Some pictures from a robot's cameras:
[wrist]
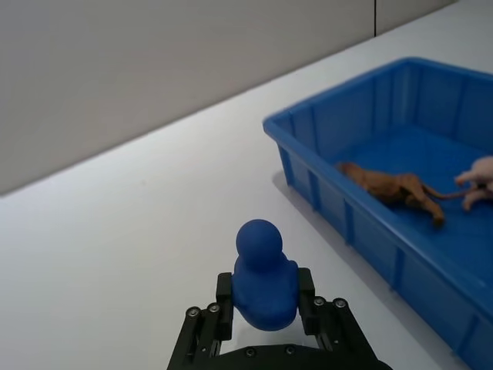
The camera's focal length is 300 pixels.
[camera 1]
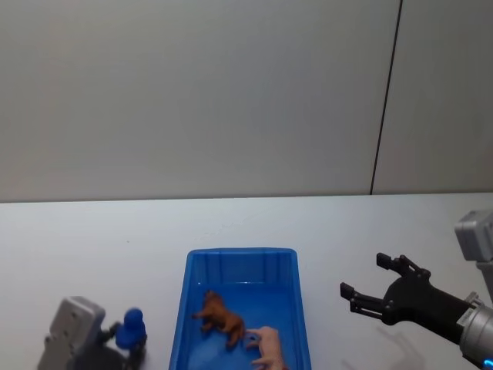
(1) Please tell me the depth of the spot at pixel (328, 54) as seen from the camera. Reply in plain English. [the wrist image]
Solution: The spot at pixel (328, 54) has a depth from the camera of 571 mm.
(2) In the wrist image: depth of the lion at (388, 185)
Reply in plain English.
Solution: By my estimate, the lion at (388, 185) is 236 mm from the camera.
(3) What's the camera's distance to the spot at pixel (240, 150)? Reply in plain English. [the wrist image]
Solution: The spot at pixel (240, 150) has a depth from the camera of 381 mm.
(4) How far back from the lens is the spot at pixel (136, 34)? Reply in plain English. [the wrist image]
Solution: From the lens, the spot at pixel (136, 34) is about 425 mm away.
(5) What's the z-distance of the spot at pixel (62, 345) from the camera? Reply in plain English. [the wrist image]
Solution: The spot at pixel (62, 345) appears at a camera distance of 217 mm.
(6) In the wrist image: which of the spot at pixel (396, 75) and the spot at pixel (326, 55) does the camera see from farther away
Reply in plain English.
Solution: Between the spot at pixel (396, 75) and the spot at pixel (326, 55), the greater distance from the camera belongs to the spot at pixel (326, 55).
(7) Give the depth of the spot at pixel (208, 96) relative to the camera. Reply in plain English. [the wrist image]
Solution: In camera coordinates, the spot at pixel (208, 96) has a depth of 513 mm.
